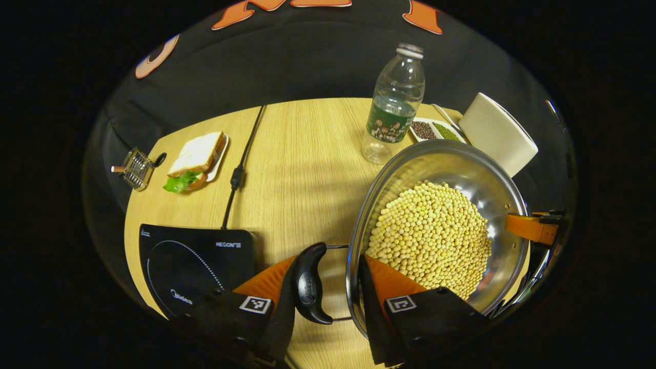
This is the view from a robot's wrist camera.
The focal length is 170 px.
### Give me the direct distance from the spot at pixel (464, 178) to the pot at (441, 205). I need it in centimeters.
6.1 centimeters

### Depth estimate for the spot at pixel (240, 111), please. I need it in centimeters.
33.1 centimeters

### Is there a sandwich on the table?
Yes, there is a sandwich on the table.

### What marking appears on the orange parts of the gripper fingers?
Each finger bears a square black-and-white printed marker.

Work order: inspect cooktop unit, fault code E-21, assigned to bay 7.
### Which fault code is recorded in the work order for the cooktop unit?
The recorded fault code is E-21.

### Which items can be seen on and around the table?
The view includes a sandwich, a black induction cooktop, a clear plastic bottle, a metal pot of yellowish beans, a white container, a dish of small dark and green items, a power cord, and a small metal wire object.

### Estimate the depth separation of the spot at pixel (357, 118) relative to the spot at pixel (198, 245). I need it in centimeters.
17.5 centimeters

### Say the depth of the pot at (441, 205). I need it in centimeters.
17.3 centimeters

